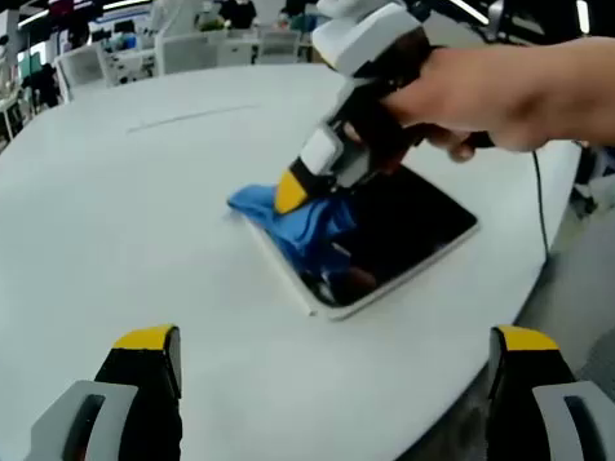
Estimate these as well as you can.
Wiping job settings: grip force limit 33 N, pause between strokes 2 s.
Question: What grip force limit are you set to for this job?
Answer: The grip force limit is 33 N.

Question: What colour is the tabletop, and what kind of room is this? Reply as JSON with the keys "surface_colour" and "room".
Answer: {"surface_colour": "white", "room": "office"}

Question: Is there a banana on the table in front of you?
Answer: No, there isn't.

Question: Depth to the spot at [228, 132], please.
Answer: The spot at [228, 132] has a depth from the camera of 420 millimetres.

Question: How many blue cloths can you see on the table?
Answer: There is one blue cloth.

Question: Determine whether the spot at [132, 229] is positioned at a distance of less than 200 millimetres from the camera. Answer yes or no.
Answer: no

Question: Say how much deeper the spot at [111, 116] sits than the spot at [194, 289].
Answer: The depth offset of the spot at [111, 116] relative to the spot at [194, 289] is 282 millimetres.

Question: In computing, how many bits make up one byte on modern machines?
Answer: Eight bits

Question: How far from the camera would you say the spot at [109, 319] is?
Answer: The distance between the lens and the spot at [109, 319] is 162 millimetres.

